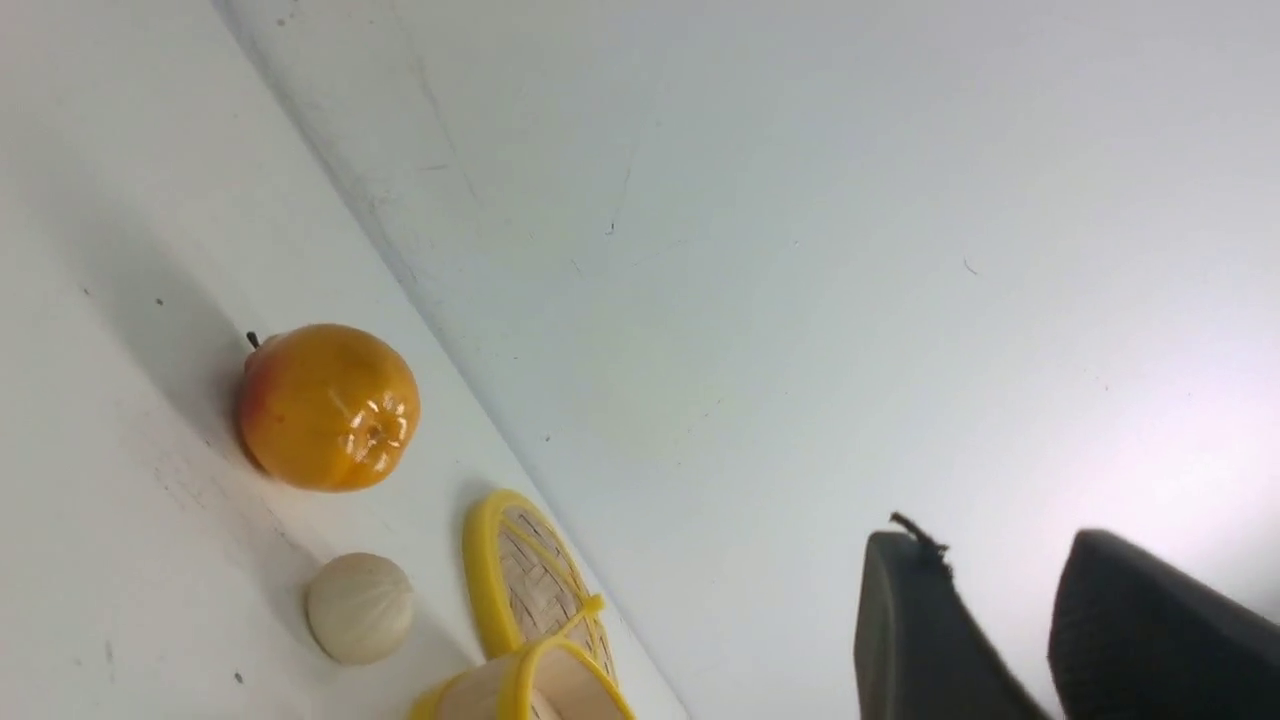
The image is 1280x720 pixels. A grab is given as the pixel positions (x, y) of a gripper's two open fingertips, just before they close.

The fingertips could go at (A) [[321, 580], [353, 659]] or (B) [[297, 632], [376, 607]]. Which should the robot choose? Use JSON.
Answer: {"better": "B", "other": "too_narrow"}

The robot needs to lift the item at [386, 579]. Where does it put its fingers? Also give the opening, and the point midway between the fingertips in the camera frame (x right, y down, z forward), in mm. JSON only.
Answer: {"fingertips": [[301, 530], [374, 711]], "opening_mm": 87, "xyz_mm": [-138, 112, 407]}

